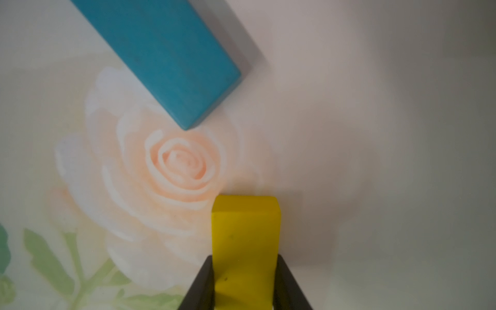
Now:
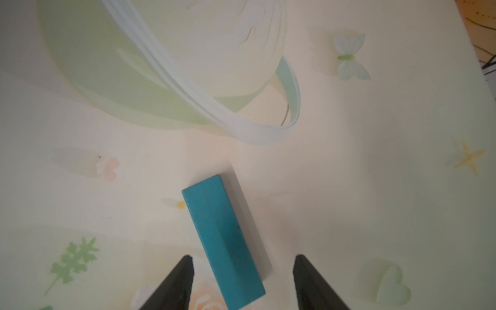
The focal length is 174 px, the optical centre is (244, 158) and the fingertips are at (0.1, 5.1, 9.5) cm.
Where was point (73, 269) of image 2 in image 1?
out of view
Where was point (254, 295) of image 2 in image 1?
[219, 82]
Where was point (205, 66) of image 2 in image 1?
out of view
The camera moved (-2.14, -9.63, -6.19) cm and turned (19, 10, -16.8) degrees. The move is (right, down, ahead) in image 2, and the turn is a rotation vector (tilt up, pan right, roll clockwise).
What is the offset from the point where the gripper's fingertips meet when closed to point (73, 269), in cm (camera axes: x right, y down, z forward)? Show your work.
In image 1: out of view, so can't triangulate
Estimated depth ≈ 12.9 cm
Right of the camera ≈ -12.7 cm
Down from the camera ≈ 7.7 cm
From the fingertips = (right, down, depth) − fingertips = (-12.7, 7.7, 12.9) − (0.1, 5.1, 9.5) = (-12.8, 2.6, 3.4) cm
Between the fingers? no
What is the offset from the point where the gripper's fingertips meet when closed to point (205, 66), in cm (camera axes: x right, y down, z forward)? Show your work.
In image 1: out of view, so can't triangulate
Estimated depth ≈ 14.8 cm
Right of the camera ≈ -3.3 cm
Down from the camera ≈ -7.3 cm
From the fingertips = (right, down, depth) − fingertips = (-3.3, -7.3, 14.8) − (0.1, 5.1, 9.5) = (-3.4, -12.4, 5.3) cm
Between the fingers? no
